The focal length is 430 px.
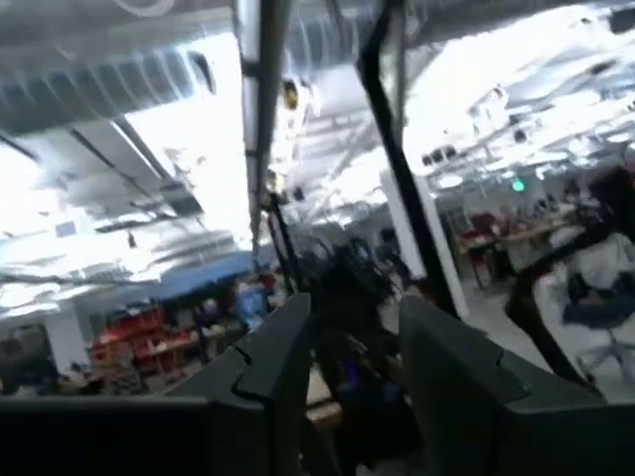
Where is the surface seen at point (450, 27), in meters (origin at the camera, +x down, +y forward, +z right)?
(-1.393, 2.809, 0.878)

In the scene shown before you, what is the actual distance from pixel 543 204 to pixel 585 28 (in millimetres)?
1883

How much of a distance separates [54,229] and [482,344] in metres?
5.544

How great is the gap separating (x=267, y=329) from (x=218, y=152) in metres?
4.169

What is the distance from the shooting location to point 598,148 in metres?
4.792

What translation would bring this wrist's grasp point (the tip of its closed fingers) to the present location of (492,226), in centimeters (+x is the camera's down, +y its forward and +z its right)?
(-15.7, 510.2, 213.7)

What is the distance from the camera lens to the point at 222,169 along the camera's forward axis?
4.421 m

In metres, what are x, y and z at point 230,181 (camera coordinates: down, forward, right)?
(-0.619, 4.744, -0.955)

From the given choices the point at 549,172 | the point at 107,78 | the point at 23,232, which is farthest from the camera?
the point at 549,172

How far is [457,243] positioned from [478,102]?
67.62 inches

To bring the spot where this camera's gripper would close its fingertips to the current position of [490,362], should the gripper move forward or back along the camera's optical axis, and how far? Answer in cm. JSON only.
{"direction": "back", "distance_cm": 4.1}

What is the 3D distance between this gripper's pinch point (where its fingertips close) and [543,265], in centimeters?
97.5

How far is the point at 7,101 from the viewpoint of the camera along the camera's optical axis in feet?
7.233

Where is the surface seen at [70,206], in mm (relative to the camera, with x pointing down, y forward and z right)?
(-327, 4513, -2595)

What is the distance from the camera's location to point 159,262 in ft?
16.733

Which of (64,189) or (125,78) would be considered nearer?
(125,78)

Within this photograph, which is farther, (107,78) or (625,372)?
(625,372)

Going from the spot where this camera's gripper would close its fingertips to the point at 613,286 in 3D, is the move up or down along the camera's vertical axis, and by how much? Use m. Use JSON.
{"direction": "down", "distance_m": 0.356}

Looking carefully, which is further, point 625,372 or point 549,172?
point 549,172

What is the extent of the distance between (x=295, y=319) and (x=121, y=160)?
166.94 inches

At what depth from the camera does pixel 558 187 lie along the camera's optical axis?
4974mm

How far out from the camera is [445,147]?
5.360 m

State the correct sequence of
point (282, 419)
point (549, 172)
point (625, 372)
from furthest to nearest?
point (549, 172), point (625, 372), point (282, 419)

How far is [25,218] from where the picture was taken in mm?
4375

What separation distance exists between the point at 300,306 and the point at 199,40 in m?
2.523

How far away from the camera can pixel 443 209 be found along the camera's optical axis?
5384 mm

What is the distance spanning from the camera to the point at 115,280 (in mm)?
5091
